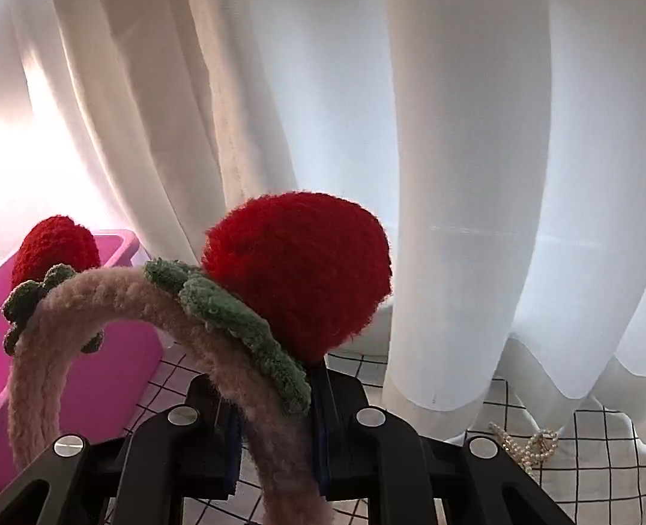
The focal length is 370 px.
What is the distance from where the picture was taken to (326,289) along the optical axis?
0.316 feet

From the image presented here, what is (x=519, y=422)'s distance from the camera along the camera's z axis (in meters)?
0.349

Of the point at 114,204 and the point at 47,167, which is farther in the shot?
the point at 47,167

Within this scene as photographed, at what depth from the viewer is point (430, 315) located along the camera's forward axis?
0.257 metres

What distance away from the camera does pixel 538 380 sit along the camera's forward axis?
33.4 cm

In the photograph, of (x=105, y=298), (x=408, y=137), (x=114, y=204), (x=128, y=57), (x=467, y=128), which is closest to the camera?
(x=105, y=298)

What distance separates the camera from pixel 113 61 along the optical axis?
26.1cm

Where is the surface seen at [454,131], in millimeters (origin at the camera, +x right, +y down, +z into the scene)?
(74, -71, 186)

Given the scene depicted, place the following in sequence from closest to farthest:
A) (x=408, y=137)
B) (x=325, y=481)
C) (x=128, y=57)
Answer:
1. (x=325, y=481)
2. (x=408, y=137)
3. (x=128, y=57)

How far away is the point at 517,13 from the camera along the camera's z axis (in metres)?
0.143

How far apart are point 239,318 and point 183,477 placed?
39 millimetres

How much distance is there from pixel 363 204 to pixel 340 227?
9.37 inches

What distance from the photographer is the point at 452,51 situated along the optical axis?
16.4 cm

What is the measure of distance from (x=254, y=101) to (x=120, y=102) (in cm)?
15.4

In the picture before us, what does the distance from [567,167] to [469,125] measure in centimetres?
12.4

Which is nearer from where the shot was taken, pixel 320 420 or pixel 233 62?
pixel 320 420

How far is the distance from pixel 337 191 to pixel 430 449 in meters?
0.279

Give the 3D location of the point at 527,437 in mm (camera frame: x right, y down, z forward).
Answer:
(233, 190, 331)

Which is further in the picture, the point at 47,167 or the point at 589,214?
the point at 47,167

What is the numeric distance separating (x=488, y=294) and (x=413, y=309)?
0.059m

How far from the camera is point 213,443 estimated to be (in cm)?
7.1

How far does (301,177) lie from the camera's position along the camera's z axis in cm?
32.7

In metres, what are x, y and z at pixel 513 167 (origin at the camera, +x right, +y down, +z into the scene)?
(0.111, -0.053, 0.189)
